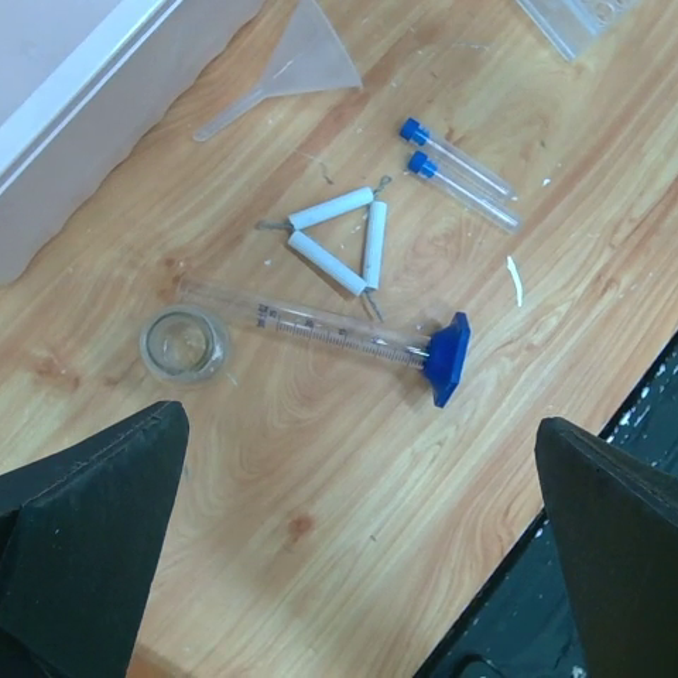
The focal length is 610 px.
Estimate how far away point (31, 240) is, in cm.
32.2
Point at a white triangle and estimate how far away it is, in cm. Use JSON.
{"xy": [346, 242], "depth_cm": 38.3}
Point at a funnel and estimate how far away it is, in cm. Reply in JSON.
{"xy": [295, 64], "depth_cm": 36.8}
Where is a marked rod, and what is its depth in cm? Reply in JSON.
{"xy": [304, 322], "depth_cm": 37.5}
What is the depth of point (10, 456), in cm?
34.4
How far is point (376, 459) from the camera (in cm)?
38.0
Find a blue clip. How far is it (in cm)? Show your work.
Position in the image: (447, 358)
Edges: (435, 405), (452, 319)
Size in the image = sqrt((452 - 435)**2 + (405 - 319)**2) = 88 px
Physical size ~ 5.1 cm
Depth = focal length * physical size / size in the image = 610 * 5.1 / 88 = 35.4 cm
